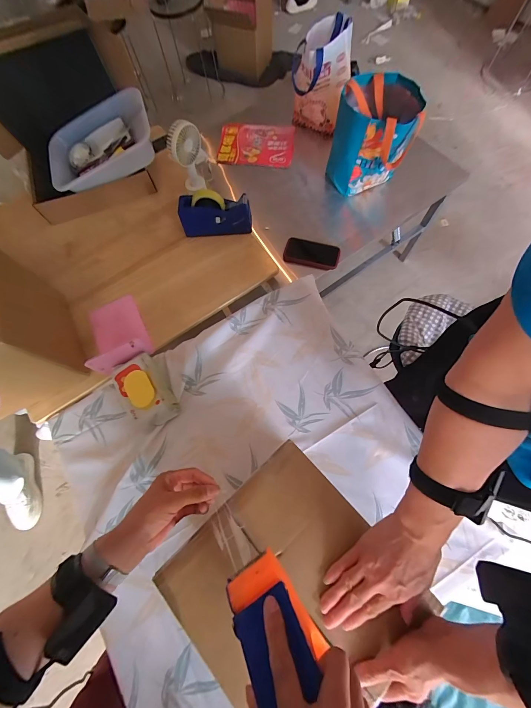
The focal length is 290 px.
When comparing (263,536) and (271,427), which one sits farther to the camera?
(271,427)

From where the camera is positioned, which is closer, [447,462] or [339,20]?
[447,462]

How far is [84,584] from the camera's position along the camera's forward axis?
33.9cm

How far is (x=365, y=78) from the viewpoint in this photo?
75.7 centimetres

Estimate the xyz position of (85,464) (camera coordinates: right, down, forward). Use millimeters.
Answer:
(-416, 255, 673)

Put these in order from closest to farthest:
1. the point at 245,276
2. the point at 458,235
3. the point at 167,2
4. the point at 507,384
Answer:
the point at 507,384 → the point at 245,276 → the point at 458,235 → the point at 167,2

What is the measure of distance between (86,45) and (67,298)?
664 millimetres

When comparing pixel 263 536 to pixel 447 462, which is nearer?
pixel 447 462

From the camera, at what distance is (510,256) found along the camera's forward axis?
1299 mm

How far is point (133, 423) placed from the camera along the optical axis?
2.314ft

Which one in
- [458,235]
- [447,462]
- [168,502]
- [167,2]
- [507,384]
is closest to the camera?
[507,384]

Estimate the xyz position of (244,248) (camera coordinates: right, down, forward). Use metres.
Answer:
(-0.064, -0.318, 0.877)

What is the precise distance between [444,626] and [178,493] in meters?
0.348

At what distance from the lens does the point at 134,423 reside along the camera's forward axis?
0.703 m

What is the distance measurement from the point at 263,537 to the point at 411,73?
2.375 meters

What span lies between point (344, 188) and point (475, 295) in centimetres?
78.3

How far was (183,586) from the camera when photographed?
0.386m

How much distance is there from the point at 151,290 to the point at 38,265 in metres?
0.386

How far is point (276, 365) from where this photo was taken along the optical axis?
0.742m

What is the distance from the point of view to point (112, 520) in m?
0.624

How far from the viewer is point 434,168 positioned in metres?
0.928

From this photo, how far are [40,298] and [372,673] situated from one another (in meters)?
0.942

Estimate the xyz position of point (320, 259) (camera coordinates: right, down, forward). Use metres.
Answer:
(0.164, -0.282, 0.870)
